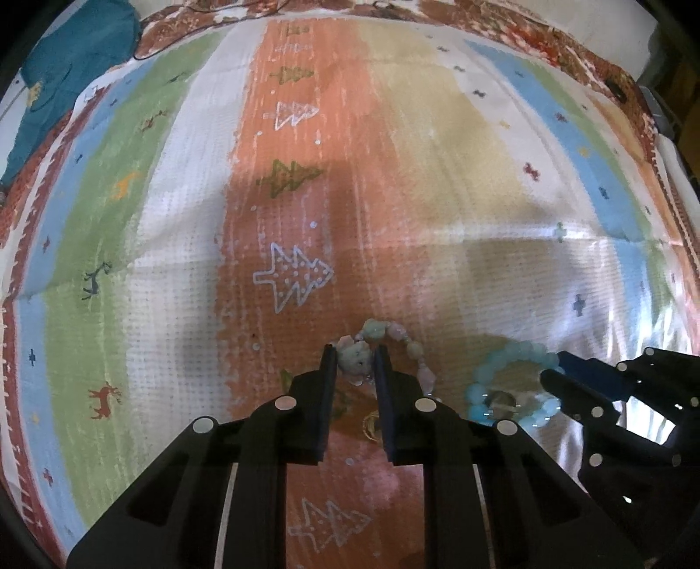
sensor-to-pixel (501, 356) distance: 13 centimeters
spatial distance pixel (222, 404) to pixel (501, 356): 15 centimeters
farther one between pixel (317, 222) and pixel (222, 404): pixel (317, 222)
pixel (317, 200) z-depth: 15 centimeters
